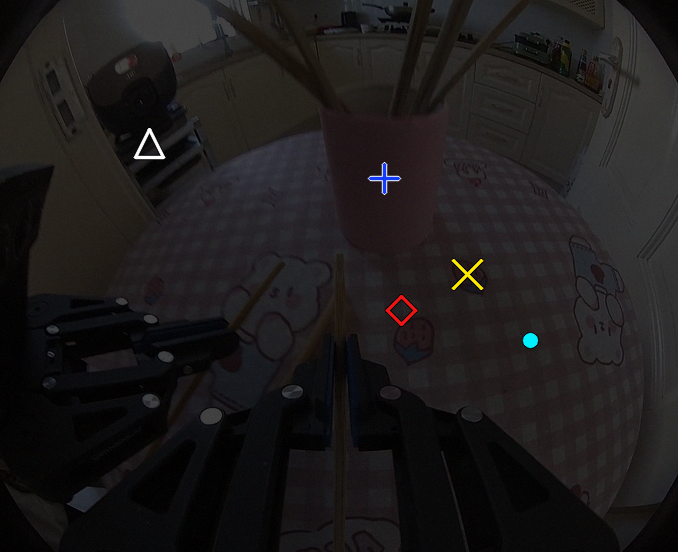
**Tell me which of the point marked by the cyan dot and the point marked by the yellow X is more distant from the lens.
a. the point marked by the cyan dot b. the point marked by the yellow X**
b. the point marked by the yellow X

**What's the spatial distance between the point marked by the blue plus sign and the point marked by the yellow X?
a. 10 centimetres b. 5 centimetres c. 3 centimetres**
a. 10 centimetres

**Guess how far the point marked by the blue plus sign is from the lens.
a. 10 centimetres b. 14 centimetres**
b. 14 centimetres

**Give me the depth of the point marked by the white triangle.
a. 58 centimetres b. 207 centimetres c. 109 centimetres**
a. 58 centimetres

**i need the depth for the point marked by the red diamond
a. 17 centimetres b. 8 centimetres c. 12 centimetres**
a. 17 centimetres

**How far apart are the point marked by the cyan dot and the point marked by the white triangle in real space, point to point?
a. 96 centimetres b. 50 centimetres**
a. 96 centimetres

